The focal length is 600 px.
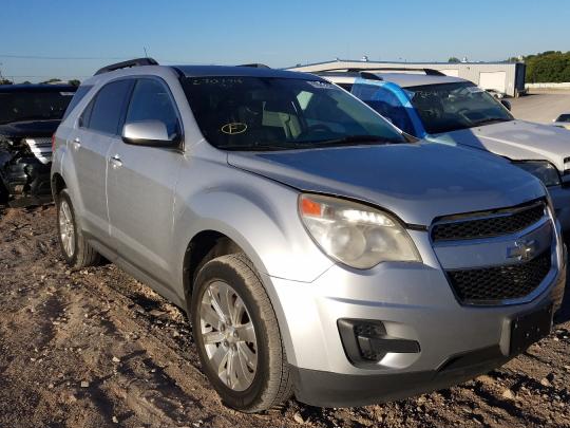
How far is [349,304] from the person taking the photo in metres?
2.49

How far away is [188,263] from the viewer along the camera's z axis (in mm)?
3414

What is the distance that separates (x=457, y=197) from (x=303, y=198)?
0.71 meters

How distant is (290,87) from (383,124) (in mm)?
714

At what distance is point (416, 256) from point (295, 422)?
1.11 m

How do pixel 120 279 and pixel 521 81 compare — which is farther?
pixel 521 81

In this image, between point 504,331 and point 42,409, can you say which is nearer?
point 504,331

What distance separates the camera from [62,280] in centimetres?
544

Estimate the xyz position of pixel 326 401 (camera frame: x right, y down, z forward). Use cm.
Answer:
(19, 83, 266)

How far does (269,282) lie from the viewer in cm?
271

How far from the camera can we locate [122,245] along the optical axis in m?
4.25

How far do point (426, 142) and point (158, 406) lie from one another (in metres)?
2.42

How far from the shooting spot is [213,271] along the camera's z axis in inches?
121

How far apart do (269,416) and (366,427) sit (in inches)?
19.7

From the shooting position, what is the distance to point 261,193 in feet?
9.57

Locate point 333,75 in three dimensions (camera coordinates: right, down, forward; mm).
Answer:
(643, -1848, 8057)

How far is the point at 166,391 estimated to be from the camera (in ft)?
11.1

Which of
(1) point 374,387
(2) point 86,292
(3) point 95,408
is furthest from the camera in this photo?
(2) point 86,292

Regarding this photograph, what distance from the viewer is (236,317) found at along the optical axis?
3.02 m

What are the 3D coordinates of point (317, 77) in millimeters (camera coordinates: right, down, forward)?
(255, -1076, 4771)

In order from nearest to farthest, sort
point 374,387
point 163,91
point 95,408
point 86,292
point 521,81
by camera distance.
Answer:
point 374,387
point 95,408
point 163,91
point 86,292
point 521,81

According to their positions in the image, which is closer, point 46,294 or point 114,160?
point 114,160

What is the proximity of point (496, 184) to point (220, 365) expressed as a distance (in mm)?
1702
